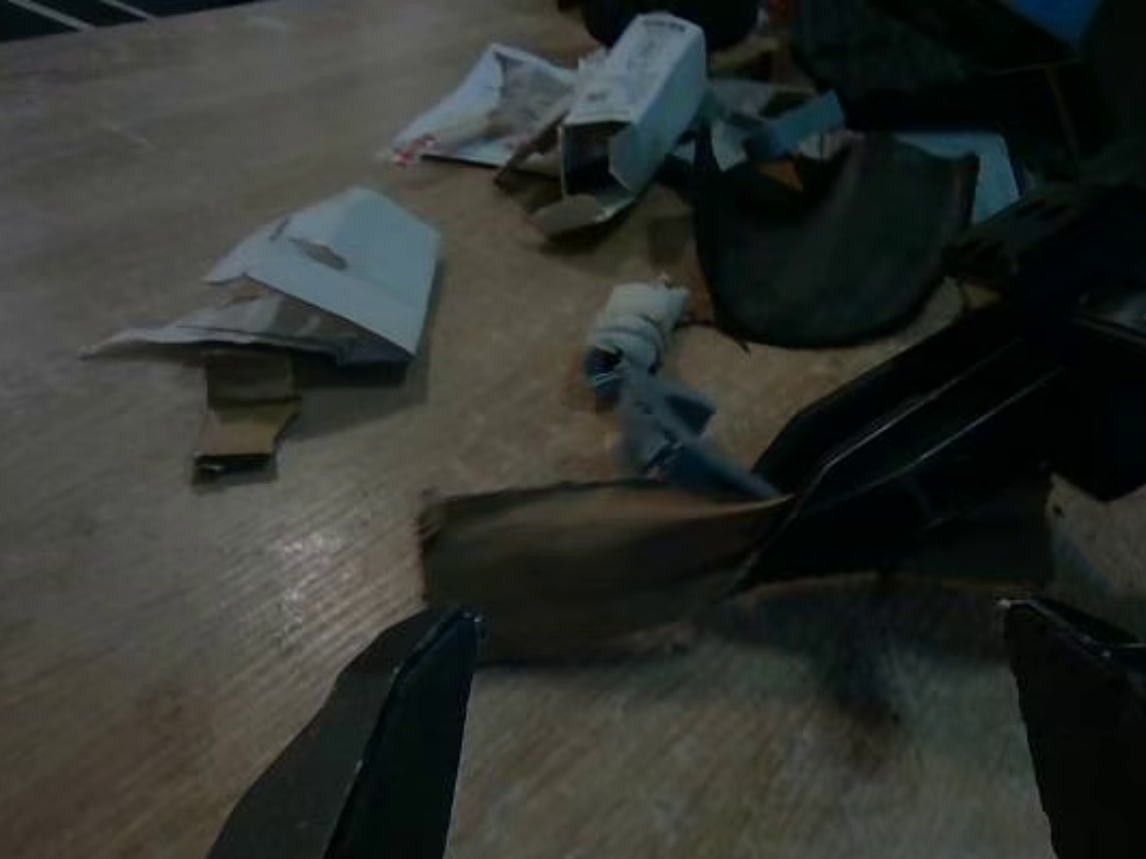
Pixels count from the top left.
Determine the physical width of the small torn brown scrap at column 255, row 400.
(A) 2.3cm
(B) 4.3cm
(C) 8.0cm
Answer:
A
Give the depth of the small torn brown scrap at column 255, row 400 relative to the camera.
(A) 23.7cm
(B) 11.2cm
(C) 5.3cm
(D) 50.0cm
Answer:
A
